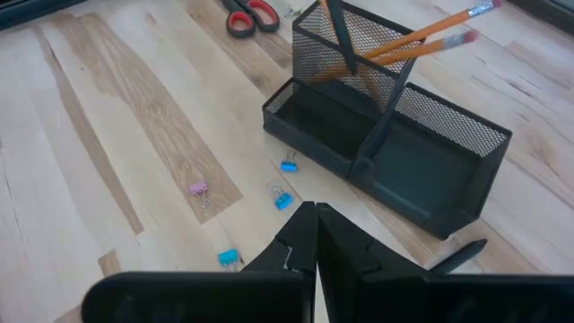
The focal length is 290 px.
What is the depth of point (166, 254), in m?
0.252
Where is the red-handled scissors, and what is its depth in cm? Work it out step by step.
Location: (239, 18)
Endpoints: (227, 19), (278, 19)
Span in pixels = 278 - 227 = 51 px
Actual span ~ 7.0 cm
Distance = focal length * actual span / span in pixels = 290 * 7.0 / 51 = 39.8 cm
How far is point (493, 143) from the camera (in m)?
0.267
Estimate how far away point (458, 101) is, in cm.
33.8
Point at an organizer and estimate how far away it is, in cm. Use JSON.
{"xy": [411, 147], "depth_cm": 30.3}
